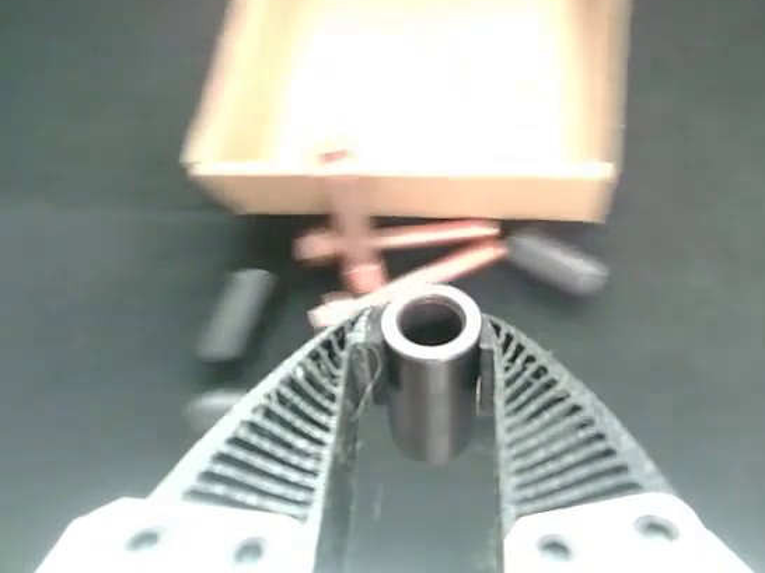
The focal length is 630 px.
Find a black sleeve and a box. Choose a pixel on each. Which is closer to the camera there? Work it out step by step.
Black sleeve: pixel (432, 384), depth ≈ 12.1 cm
Box: pixel (405, 188), depth ≈ 23.9 cm
Comparison: 12.1 < 23.9
Closer to the camera: black sleeve
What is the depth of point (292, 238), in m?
0.273
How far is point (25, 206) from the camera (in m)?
0.294
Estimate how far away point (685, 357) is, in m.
0.236
